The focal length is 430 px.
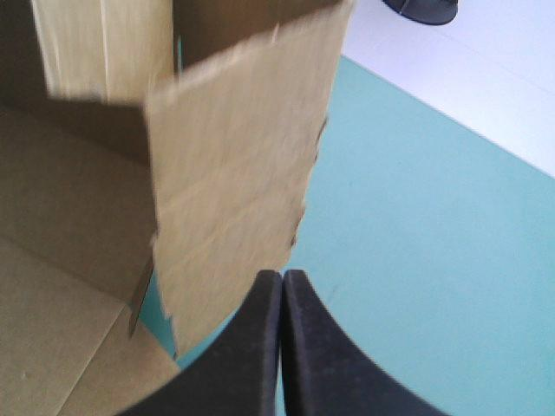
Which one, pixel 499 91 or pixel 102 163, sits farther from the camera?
pixel 499 91

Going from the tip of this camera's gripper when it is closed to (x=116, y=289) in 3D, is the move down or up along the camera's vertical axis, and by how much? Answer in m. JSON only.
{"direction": "down", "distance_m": 0.063}

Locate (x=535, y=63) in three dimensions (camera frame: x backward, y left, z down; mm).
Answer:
(-2215, -1325, -637)

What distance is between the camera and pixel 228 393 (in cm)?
6.4

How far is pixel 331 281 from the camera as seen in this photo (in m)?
0.475

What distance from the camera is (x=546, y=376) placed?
476mm

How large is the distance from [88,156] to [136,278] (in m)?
0.152

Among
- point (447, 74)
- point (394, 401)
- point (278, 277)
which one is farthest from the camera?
point (447, 74)

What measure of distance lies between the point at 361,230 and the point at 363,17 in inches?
71.01

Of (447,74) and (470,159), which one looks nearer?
(470,159)

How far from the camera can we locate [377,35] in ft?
6.617

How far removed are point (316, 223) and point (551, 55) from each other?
2.398 m

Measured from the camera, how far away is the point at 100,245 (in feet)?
1.386

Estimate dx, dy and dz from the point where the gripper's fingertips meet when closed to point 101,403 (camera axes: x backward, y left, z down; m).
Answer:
(-0.227, 0.143, 0.142)

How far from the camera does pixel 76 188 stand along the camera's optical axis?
44.8cm

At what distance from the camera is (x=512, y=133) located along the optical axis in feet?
6.155

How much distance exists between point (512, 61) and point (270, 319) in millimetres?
2489

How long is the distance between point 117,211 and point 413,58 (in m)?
1.845

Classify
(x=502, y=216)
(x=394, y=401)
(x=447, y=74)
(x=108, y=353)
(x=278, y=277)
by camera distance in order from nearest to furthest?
(x=394, y=401), (x=278, y=277), (x=108, y=353), (x=502, y=216), (x=447, y=74)

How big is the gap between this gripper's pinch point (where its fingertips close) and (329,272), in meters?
0.368

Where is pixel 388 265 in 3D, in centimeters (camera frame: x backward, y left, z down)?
(-50.3, -13.1, 9.1)

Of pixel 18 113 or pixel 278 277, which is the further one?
pixel 18 113

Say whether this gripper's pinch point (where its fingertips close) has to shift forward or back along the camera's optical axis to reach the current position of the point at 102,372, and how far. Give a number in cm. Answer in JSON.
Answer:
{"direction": "forward", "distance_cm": 24.0}

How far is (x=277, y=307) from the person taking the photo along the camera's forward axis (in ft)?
0.317

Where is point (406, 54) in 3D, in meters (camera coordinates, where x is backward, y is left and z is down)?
(-1.997, -0.600, -0.620)

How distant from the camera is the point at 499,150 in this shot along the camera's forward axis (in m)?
0.659

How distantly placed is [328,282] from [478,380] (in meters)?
0.184
